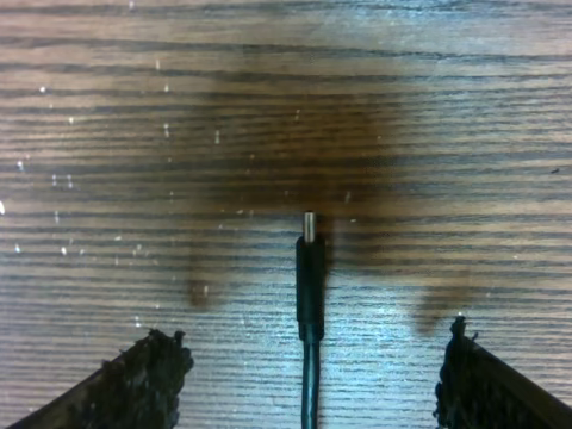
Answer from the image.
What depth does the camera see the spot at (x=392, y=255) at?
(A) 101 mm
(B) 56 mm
(A)

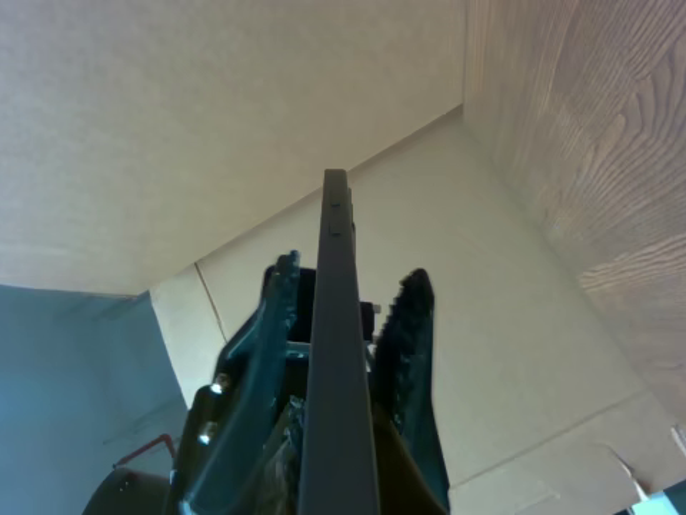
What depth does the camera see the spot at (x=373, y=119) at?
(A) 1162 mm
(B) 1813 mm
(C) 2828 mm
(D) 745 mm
(D)

